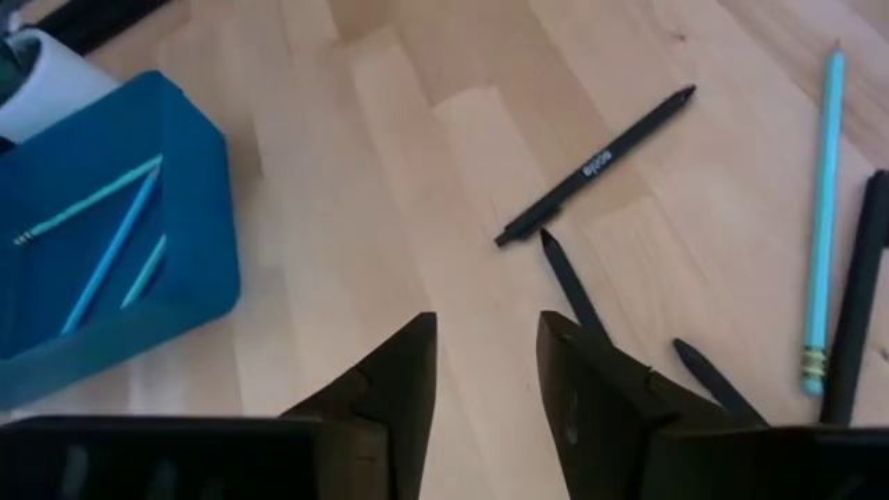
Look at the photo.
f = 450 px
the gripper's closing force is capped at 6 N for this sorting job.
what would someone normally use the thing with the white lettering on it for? it's normally used for writing.
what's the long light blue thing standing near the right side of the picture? it's a pencil.
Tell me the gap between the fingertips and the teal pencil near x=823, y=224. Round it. 20 cm
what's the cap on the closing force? the closing force is capped at 6 N.
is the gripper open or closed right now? the gripper is open, with a gap between its two fingers.
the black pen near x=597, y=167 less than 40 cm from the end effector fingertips Yep
